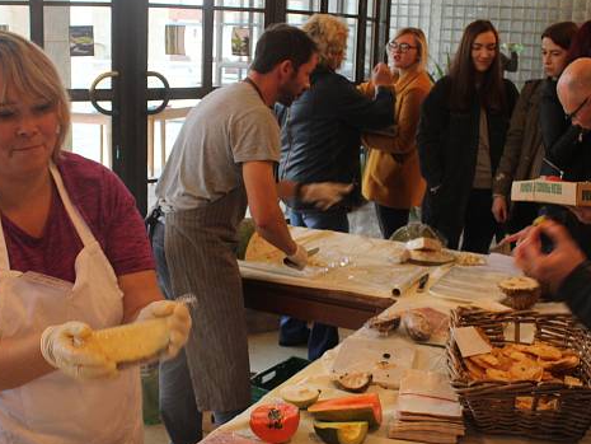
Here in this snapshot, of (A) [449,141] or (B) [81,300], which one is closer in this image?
(B) [81,300]

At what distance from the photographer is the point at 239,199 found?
9.44 feet

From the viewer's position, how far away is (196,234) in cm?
283

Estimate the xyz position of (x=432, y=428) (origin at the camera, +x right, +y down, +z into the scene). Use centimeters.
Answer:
(29, 44, 177)

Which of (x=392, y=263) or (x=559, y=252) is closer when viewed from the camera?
(x=559, y=252)

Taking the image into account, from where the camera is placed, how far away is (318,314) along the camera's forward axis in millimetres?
2915

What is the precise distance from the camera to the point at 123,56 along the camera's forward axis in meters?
4.90

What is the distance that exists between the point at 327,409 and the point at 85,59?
3.62 meters

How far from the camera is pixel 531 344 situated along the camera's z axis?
6.72 ft

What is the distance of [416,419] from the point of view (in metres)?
1.78

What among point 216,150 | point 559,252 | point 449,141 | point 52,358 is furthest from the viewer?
point 449,141

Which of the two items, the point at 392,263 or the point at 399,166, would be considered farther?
the point at 399,166

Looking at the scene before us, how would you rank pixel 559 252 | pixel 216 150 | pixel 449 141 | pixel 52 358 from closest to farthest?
pixel 52 358, pixel 559 252, pixel 216 150, pixel 449 141

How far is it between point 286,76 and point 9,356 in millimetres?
1697

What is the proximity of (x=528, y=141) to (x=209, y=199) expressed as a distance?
6.09 ft

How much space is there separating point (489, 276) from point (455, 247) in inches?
53.8

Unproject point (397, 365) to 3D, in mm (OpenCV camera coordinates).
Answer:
(262, 373, 2139)

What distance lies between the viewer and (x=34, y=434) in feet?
5.28

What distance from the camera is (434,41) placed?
10783 mm

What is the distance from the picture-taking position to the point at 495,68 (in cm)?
414

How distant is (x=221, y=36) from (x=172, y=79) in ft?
1.48

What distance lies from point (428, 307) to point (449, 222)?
166 centimetres

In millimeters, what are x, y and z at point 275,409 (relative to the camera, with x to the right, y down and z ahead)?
(-44, 403, 1762)
